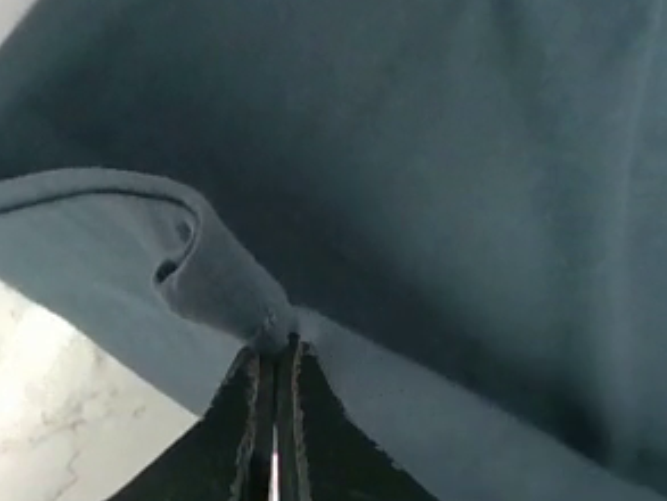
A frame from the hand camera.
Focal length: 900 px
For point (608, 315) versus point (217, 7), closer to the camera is point (217, 7).
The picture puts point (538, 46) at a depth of 0.25 meters.
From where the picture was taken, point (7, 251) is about 0.22 meters away.
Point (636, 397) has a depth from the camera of 0.33 meters.
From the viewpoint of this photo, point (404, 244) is 0.27 meters away.
